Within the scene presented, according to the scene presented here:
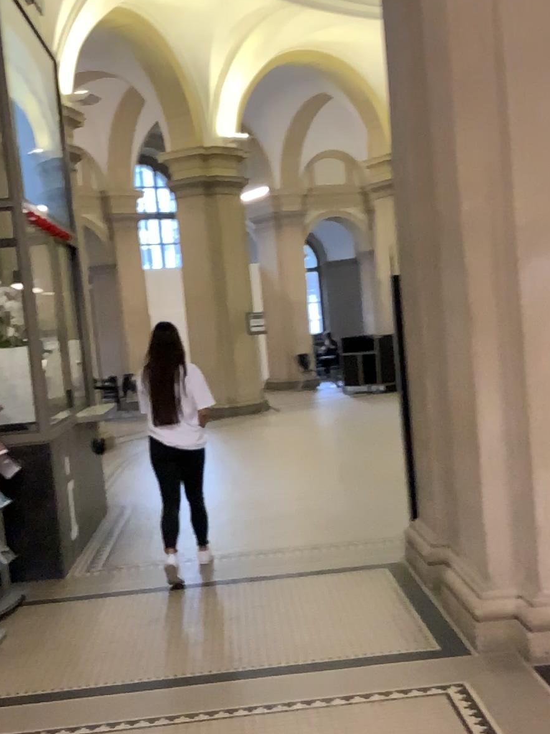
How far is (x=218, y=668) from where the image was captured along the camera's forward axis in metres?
4.47

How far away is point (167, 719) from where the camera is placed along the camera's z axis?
397cm

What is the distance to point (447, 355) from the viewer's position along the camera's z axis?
475cm

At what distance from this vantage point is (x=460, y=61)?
4439 mm

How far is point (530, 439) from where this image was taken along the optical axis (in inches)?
172

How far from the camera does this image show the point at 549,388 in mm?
4315

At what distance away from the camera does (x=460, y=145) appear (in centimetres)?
449

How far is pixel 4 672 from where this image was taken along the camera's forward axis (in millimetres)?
4665

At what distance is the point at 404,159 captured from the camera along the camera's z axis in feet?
16.1

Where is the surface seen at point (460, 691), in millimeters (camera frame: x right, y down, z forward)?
(751, 1309, 3973)

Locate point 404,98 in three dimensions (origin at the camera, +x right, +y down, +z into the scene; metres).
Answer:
(0.62, -1.27, 4.81)
